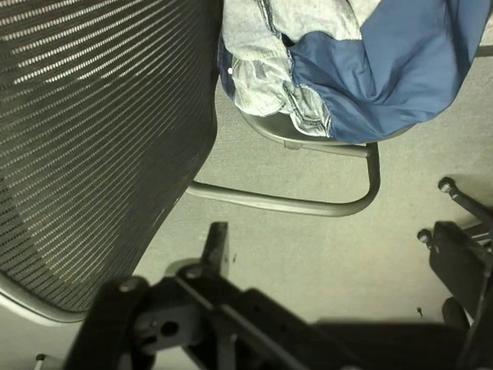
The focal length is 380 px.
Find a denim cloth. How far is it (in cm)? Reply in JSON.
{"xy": [377, 77], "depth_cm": 54.5}
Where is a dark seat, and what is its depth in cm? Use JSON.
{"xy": [280, 127], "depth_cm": 74.6}
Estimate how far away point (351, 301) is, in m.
2.255
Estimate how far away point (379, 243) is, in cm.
183.5
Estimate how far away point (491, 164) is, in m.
1.448
